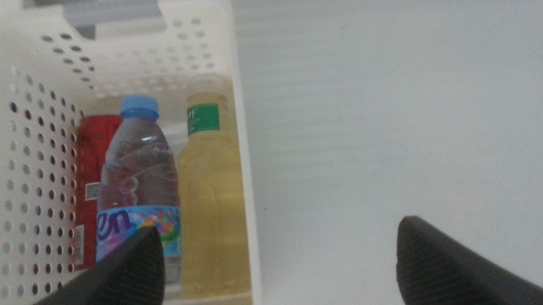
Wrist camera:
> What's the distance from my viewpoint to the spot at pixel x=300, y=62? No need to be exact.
18 in.
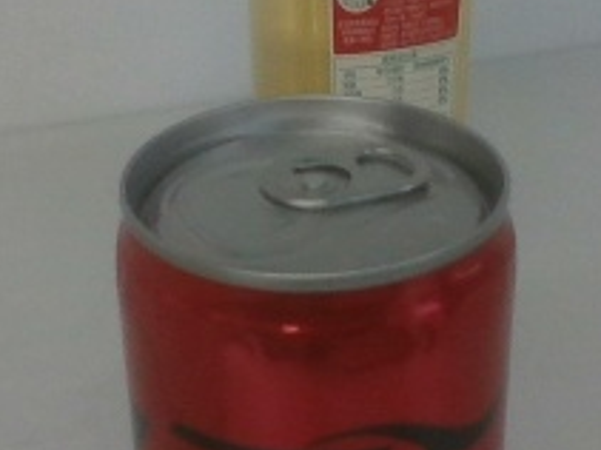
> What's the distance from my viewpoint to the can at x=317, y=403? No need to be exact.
7 in.
